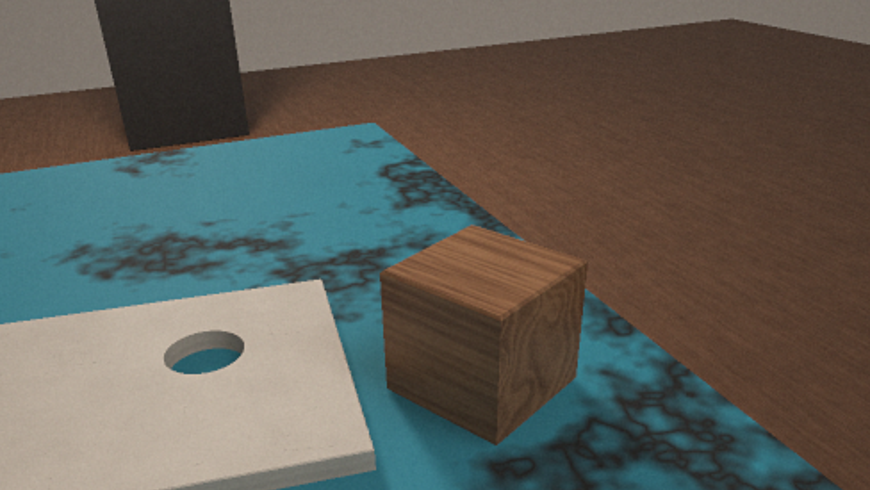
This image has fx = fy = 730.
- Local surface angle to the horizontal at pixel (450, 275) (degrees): 0
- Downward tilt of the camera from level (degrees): 25
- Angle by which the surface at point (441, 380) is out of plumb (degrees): 0
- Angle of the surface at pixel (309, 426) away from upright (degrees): 90
